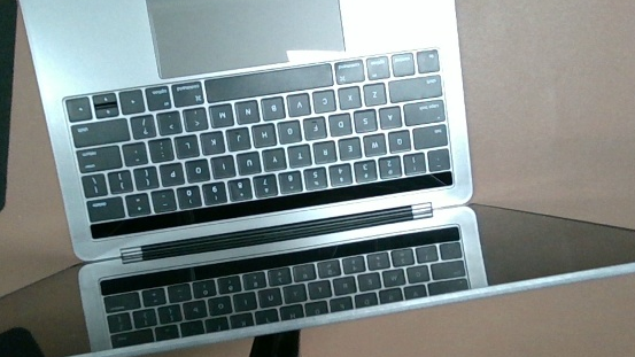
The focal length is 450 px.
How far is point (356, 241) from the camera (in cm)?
32.0
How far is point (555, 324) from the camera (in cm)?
36.4
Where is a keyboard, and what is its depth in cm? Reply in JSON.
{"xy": [167, 304], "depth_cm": 23.2}
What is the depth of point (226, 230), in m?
0.332
